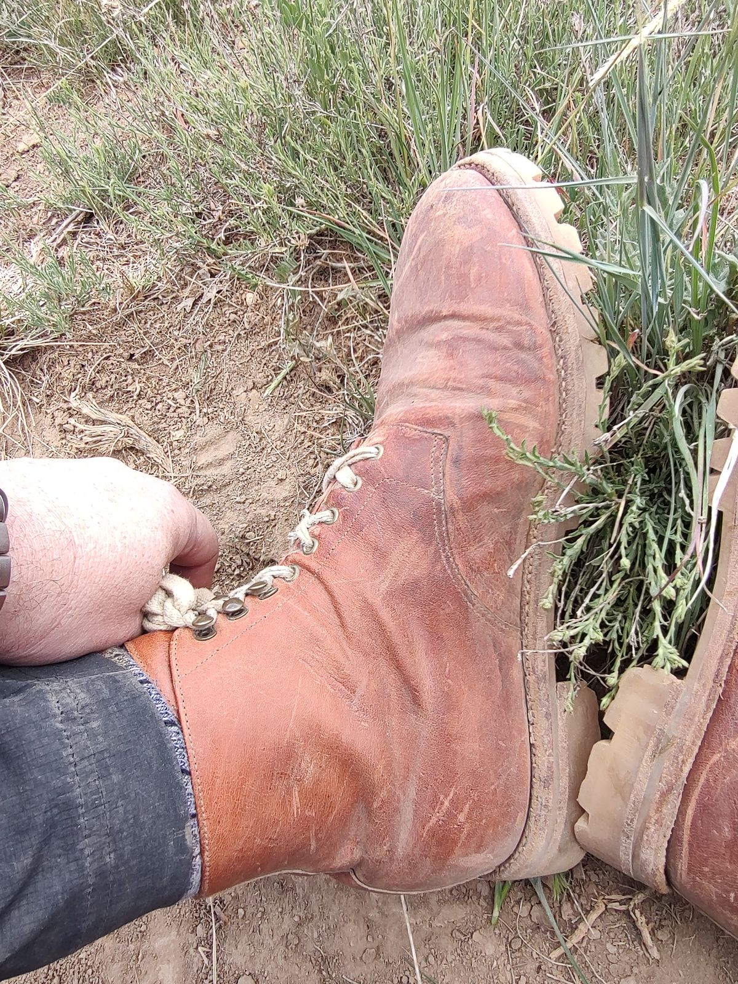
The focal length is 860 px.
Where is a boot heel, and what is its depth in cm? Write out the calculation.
Location: (627, 769)
Edge pixels: (605, 859), (650, 666)
Span in the image = sqrt((650 - 605)**2 + (859 - 666)**2) = 198 px
True span ~ 7.5 cm
Depth = focal length * true span / span in the image = 860 * 7.5 / 198 = 32.6 cm
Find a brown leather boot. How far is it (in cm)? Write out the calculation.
Location: (411, 588)
Edge pixels: (334, 872), (529, 163)
Span in the image = sqrt((529 - 334)**2 + (872 - 163)**2) = 735 px
True span ~ 29.9 cm
Depth = focal length * true span / span in the image = 860 * 29.9 / 735 = 35.0 cm
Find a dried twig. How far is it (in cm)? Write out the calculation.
Location: (112, 432)
Edge pixels: (68, 401), (170, 464)
Span in the image = sqrt((170 - 68)**2 + (464 - 401)**2) = 120 px
True span ~ 7.2 cm
Depth = focal length * true span / span in the image = 860 * 7.2 / 120 = 51.6 cm
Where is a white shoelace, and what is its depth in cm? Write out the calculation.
Location: (262, 585)
Edge pixels: (146, 631), (382, 450)
Span in the image = sqrt((382 - 146)**2 + (631 - 450)**2) = 297 px
True span ~ 11.7 cm
Depth = focal length * true span / span in the image = 860 * 11.7 / 297 = 33.9 cm
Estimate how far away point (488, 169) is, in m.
0.36
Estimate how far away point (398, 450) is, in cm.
36.5
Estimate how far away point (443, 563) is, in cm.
35.3
